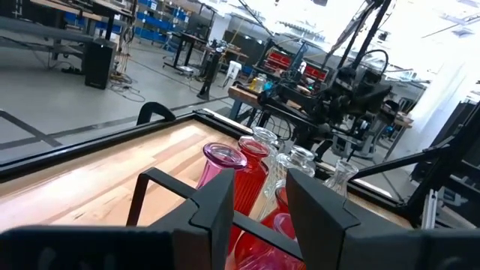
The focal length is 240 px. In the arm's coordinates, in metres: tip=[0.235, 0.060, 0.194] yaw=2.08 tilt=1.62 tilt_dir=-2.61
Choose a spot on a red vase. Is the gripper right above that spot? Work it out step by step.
Red vase: at (250, 177)
Going straight down, the gripper lands: below the image
Gap right in the image ≈ 0.021 m
Gap up in the image ≈ 0.127 m
Image right, in the arm's axes = (cos(yaw), sin(yaw)) = (cos(2.08), sin(2.08)) = (-0.487, 0.873)
Image up, in the arm's axes = (-sin(yaw), cos(yaw)) = (-0.873, -0.487)
Move = gap right × image right + gap up × image up = 0.021 × (-0.487, 0.873) + 0.127 × (-0.873, -0.487) = (-0.121, -0.044) m
New position = tip + move = (0.235, 0.060) + (-0.121, -0.044) = (0.114, 0.016) m
Distance to move = √((-0.121)² + (-0.044)²) = 0.129 m
Lined up (within 0.02 m)? 0.129 ≥ 0.02, so no
